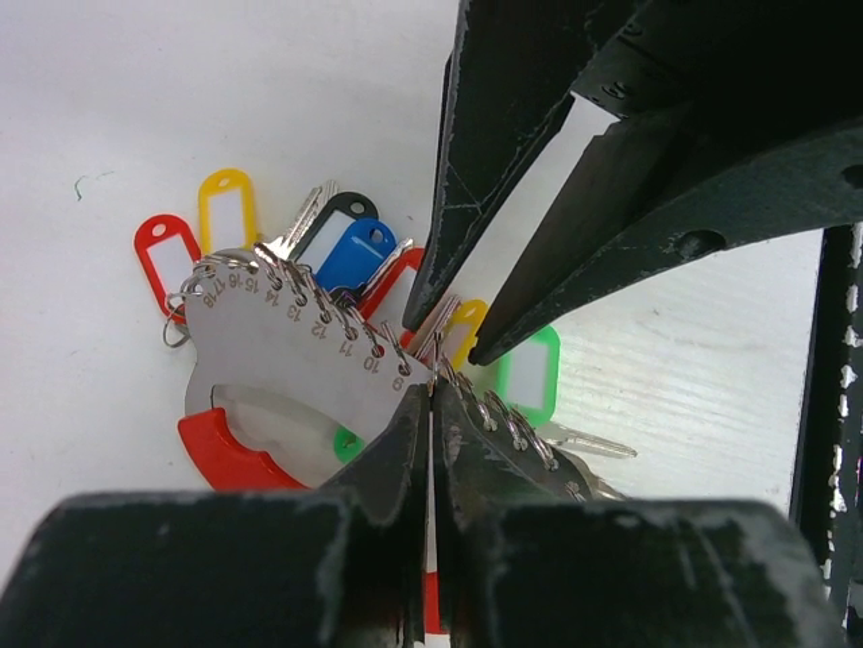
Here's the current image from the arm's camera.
Depth of the blue-tagged key at (367, 242) from the viewer? I need it in centimetres.
Answer: about 20.3 centimeters
Along the gripper's axis, how far is the red-tagged key at (166, 246) ahead of the jaws? I need it in centimetres.
Answer: about 7.7 centimeters
am i left of the blue-tagged key at (367, 242)
Answer: no
